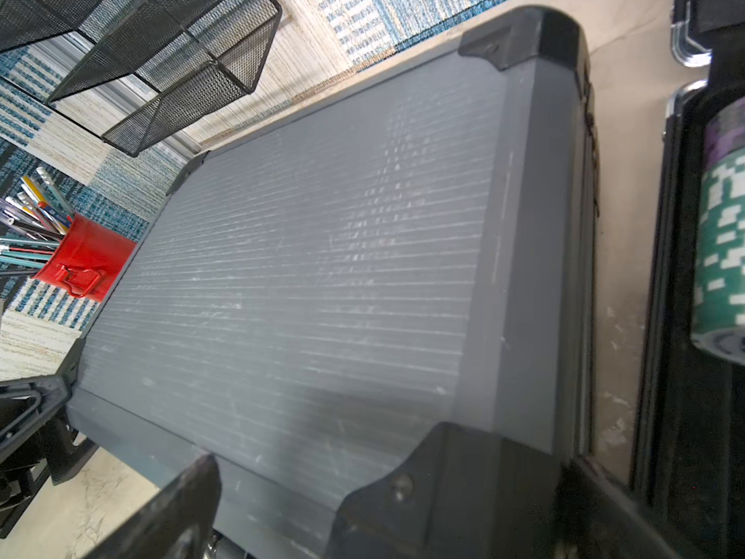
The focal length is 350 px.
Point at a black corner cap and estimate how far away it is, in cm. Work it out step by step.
Pixel: (533, 31)
Edges: (462, 36), (584, 40)
Span in pixels = √((584 - 462)² + (40 - 36)²) = 122 px
Actual span ≈ 5.1 cm
Distance from the camera = focal length · actual span / span in pixels = 350 · 5.1 / 122 = 14.6 cm
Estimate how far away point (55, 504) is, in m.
0.407
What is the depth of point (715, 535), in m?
0.121
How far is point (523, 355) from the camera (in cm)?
9.5
